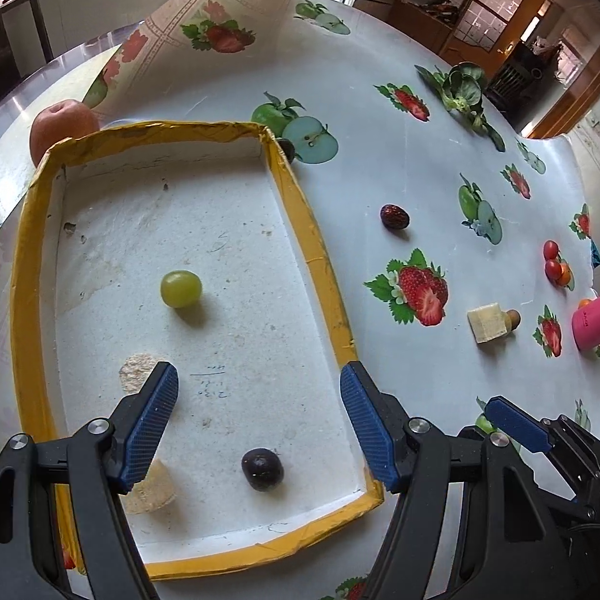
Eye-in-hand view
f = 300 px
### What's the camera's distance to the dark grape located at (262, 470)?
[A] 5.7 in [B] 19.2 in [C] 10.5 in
A

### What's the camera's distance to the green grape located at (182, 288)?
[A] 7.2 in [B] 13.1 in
A

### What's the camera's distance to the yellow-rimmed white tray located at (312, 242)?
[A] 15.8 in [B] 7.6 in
B

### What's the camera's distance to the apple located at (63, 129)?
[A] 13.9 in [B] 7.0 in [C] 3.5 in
B

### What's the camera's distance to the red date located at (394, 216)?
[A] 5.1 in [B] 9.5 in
B

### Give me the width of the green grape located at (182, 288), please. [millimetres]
27 mm.

